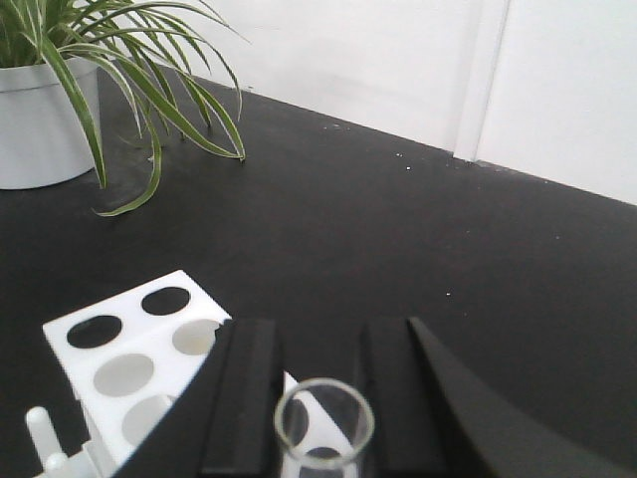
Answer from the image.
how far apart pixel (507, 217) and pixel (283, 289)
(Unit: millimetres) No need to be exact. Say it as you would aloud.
two hundred sixty-one millimetres
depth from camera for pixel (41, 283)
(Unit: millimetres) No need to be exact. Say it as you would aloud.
three hundred ninety-nine millimetres
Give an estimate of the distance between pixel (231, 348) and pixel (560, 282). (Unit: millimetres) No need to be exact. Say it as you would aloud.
three hundred ninety-one millimetres
